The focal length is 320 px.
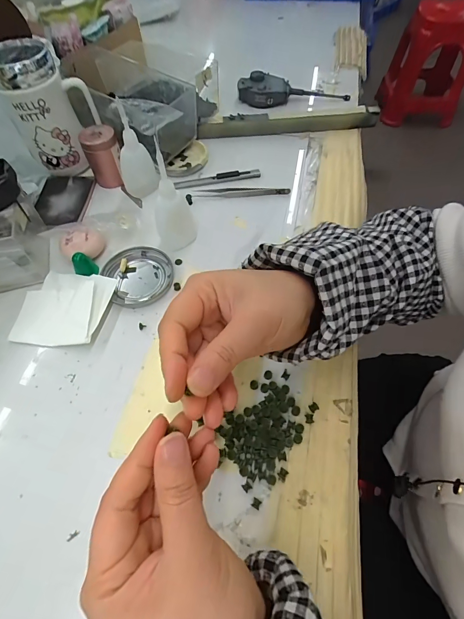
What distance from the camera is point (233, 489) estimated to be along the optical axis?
250mm

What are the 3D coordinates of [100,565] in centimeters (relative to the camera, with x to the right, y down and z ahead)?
(-5.9, 11.5, 14.4)

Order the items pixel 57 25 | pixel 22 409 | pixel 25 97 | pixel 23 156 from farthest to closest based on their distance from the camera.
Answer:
pixel 57 25 → pixel 23 156 → pixel 25 97 → pixel 22 409

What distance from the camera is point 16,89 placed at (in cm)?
36.6

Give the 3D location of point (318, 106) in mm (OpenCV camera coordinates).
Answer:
(153, -360, 568)

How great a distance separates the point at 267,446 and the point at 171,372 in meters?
0.136

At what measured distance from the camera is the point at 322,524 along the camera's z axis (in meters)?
0.238

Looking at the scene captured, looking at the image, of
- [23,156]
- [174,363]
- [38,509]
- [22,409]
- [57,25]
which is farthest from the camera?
[57,25]

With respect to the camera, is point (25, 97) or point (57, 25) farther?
point (57, 25)

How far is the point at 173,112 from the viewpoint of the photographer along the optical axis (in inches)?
18.17

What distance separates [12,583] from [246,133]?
0.577m

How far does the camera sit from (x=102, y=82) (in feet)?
1.666

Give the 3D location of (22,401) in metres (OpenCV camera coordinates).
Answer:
(-0.191, 0.084, 0.292)

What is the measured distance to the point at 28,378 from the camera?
30.3 cm

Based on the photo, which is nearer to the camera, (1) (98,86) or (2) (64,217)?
(2) (64,217)

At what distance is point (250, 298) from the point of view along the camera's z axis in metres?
0.198

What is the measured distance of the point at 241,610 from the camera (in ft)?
0.449

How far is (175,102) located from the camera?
455 millimetres

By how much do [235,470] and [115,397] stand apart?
0.125m

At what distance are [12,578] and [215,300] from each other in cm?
24.4

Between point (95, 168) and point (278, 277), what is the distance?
1.130ft

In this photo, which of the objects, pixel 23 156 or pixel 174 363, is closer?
pixel 174 363

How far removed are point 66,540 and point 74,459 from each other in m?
0.056
